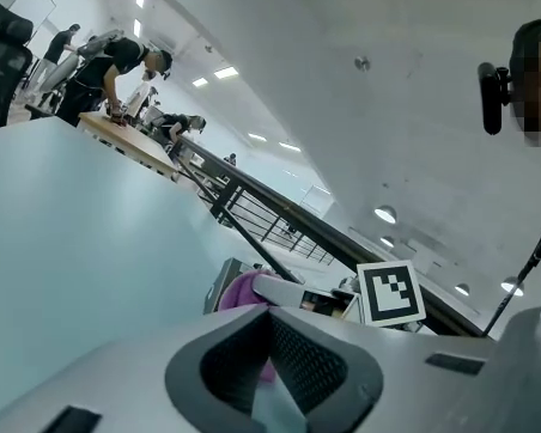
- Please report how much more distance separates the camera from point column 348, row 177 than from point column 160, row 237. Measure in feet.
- About 12.9 feet.
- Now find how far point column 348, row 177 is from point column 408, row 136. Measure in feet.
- About 6.1 feet.
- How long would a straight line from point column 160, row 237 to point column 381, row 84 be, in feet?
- About 10.8 feet.
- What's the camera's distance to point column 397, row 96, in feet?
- About 6.9 feet.
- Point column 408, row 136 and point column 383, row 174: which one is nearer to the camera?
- Point column 408, row 136.
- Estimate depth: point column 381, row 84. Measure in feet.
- About 6.9 feet.
